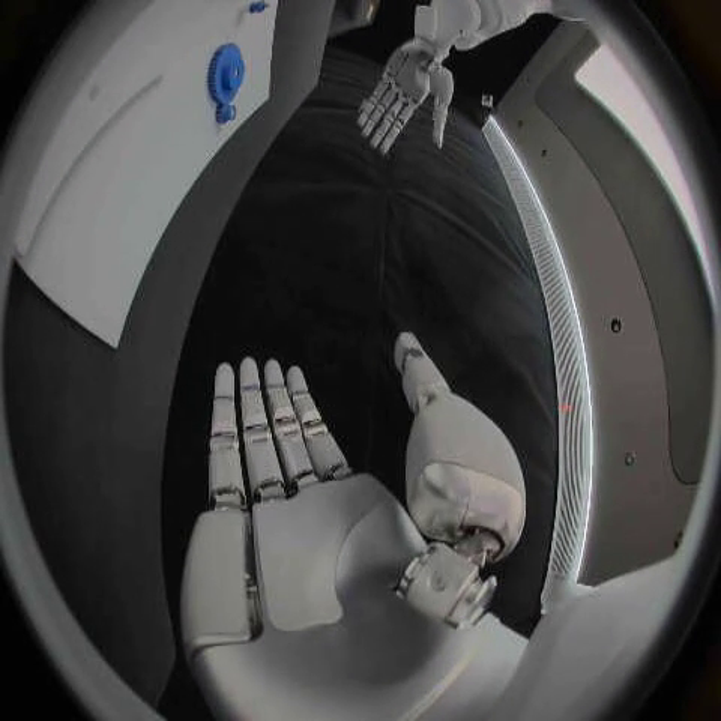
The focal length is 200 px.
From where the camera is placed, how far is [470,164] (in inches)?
43.42

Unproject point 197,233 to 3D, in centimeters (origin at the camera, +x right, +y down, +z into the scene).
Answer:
(-21.8, -14.1, 20.8)

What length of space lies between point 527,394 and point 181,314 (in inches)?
47.05

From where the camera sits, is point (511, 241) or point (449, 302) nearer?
point (449, 302)

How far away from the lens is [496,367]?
0.71 meters

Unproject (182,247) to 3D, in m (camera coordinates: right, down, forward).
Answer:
(-0.218, -0.114, 0.184)

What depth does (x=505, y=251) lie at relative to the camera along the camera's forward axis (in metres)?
0.92

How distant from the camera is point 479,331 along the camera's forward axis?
28.18 inches

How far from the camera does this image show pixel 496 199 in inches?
42.27

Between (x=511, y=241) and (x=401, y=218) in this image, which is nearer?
(x=401, y=218)

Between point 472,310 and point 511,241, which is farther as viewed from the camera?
point 511,241

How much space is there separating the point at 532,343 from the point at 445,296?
623mm

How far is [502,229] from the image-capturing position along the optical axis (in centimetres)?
97.7

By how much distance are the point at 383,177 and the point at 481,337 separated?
702 mm

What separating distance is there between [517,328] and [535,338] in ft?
0.63

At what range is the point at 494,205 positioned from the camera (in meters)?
1.04

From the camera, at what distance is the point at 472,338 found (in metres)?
0.70

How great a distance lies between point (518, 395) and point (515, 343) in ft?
0.66

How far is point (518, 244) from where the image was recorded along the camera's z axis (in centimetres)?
101.0

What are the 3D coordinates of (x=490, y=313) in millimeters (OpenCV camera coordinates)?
(595, -165, 759)

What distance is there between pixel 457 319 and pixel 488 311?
215 millimetres
